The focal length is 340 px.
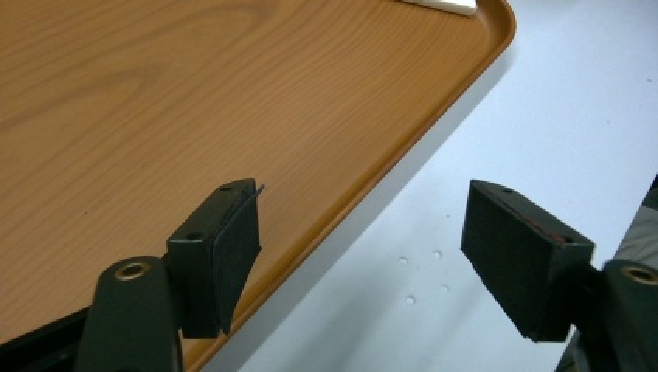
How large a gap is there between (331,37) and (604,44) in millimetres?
165

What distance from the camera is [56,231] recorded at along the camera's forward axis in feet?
0.434

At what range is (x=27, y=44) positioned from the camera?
0.168 metres

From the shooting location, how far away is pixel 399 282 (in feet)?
0.445

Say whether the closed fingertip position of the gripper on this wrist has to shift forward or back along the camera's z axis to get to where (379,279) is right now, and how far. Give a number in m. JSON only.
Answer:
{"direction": "forward", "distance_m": 0.022}

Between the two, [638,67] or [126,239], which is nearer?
[126,239]

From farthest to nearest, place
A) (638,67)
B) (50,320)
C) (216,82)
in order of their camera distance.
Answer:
1. (638,67)
2. (216,82)
3. (50,320)

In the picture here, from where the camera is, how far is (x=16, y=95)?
0.512 feet

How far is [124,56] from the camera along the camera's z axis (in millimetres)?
170

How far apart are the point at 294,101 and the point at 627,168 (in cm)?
16.8

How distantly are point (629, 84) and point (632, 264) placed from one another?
0.594ft

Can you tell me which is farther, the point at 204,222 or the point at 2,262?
the point at 2,262

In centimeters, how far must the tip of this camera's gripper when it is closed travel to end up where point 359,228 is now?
3.2

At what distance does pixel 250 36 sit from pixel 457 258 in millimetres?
152

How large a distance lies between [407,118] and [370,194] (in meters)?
0.045

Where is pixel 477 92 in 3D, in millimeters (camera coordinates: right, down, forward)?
(79, -50, 179)

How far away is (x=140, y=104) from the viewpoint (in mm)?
159

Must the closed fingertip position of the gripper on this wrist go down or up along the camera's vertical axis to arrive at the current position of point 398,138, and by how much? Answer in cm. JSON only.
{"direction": "up", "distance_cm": 3.0}

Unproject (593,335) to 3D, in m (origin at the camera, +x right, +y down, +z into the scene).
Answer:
(0.050, 0.028, 0.063)

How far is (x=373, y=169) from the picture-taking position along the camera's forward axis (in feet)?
0.503

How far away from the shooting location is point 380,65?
0.588 ft

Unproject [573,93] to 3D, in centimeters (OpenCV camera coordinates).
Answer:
(13.4, -5.1, 18.4)

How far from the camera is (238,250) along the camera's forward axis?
0.267 feet

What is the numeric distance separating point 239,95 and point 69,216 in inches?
3.50

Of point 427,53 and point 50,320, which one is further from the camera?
point 427,53

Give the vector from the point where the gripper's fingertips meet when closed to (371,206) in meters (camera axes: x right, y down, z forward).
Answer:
(0.009, 0.002, 0.034)

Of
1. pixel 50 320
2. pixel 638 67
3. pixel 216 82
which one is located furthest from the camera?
pixel 638 67
